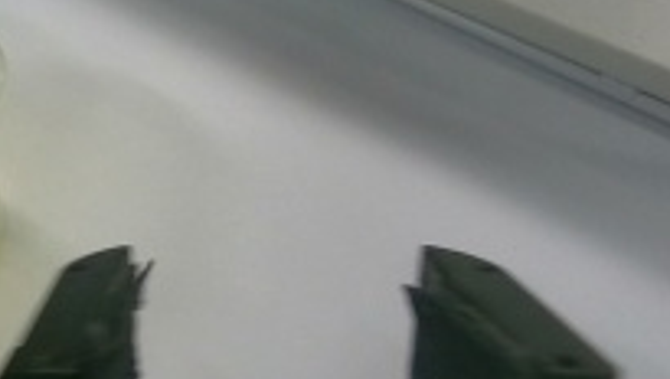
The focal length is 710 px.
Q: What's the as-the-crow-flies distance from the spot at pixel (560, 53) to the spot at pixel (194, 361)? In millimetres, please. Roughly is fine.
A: 128
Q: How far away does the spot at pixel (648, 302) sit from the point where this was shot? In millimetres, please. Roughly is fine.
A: 175
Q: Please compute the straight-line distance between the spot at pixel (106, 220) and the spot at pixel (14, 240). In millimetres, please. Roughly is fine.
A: 25
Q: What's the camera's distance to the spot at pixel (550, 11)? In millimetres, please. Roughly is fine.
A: 206
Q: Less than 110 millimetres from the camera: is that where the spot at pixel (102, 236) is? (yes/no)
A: no
